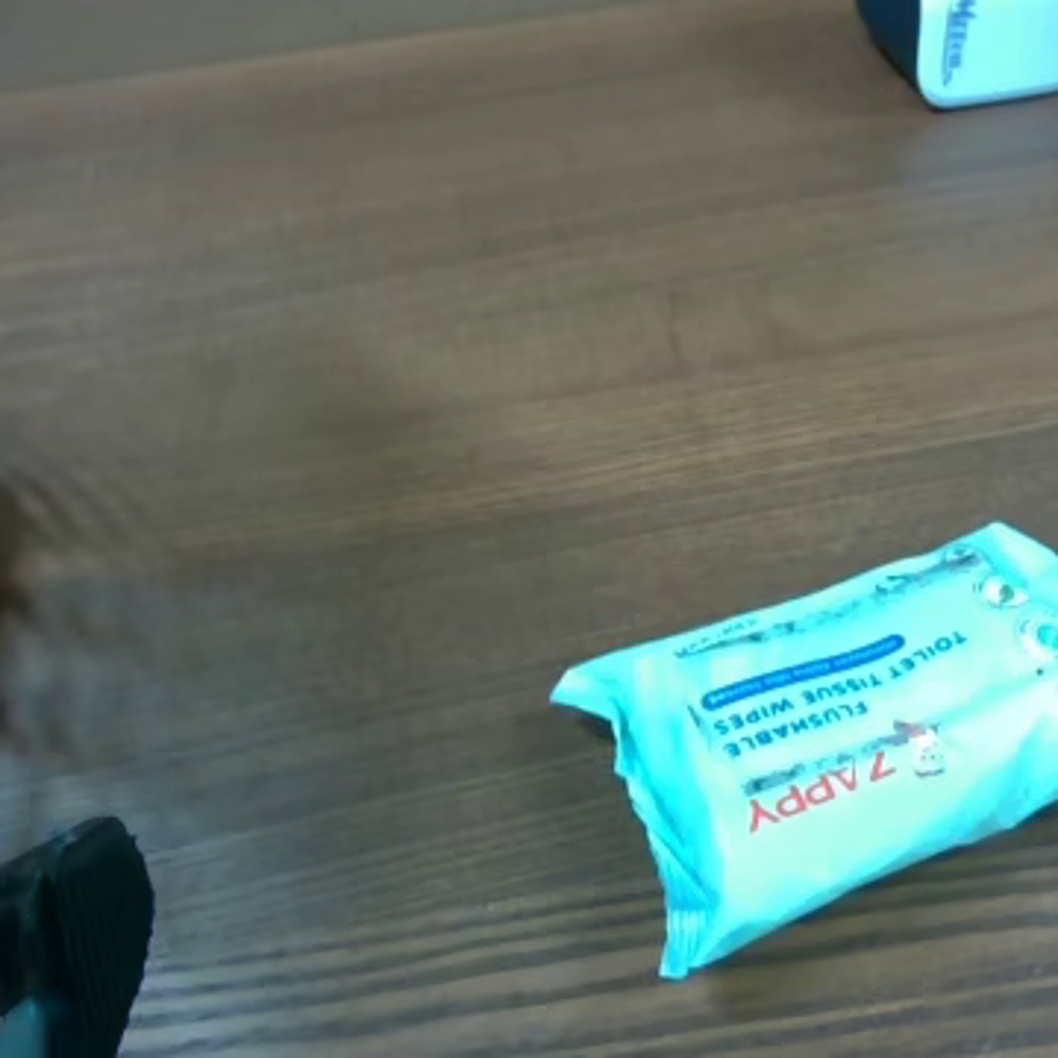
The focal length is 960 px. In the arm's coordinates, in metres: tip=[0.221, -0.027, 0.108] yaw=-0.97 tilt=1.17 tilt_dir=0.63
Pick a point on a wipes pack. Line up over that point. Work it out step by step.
Wipes pack: pixel (859, 724)
Where the gripper would land: below the picture
Gap right in the picture: about 0.042 m
Gap up in the picture: about 0.067 m
Picture right, in the arm's axes = (cos(yaw), sin(yaw)) = (cos(-0.97), sin(-0.97)) = (0.565, -0.825)
Picture up, in the arm's axes = (-sin(yaw), cos(yaw)) = (0.825, 0.565)
Move = gap right * picture right + gap up * picture up = 0.042 * (0.565, -0.825) + 0.067 * (0.825, 0.565) = (0.079, 0.003) m
New position = tip + move = (0.221, -0.027) + (0.079, 0.003) = (0.300, -0.024) m
Length of the move = sqrt(0.079^2 + 0.003^2) = 0.079 m
Lined up to begin with (within 0.02 m)? 0.079 >= 0.02, so no
